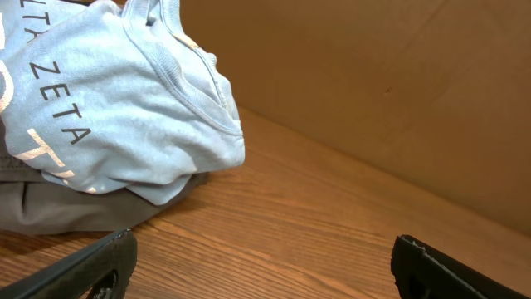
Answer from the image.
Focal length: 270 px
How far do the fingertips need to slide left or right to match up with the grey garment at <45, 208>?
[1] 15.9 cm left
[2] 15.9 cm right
[1] 15.9 cm left
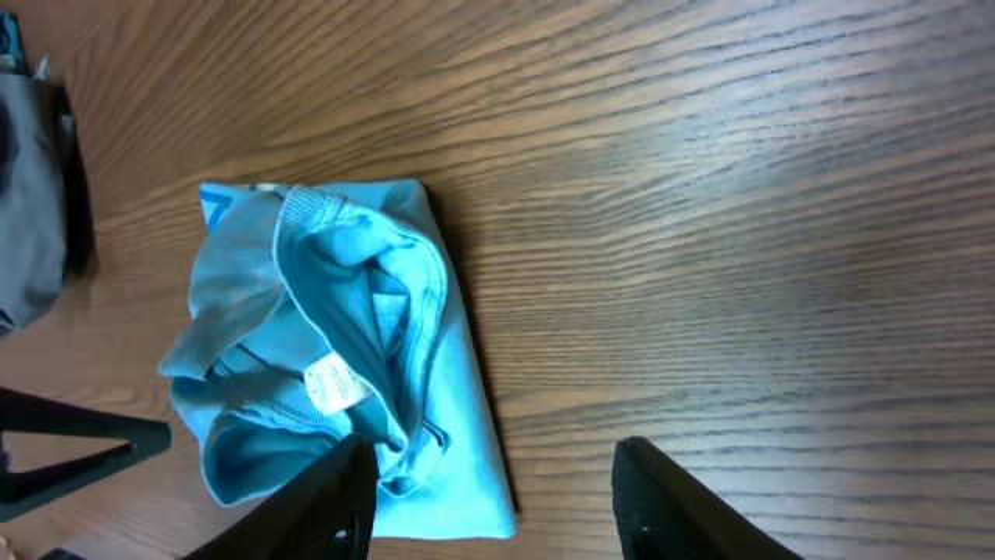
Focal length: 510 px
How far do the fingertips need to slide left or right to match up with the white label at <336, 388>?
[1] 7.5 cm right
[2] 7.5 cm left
[2] 7.5 cm left
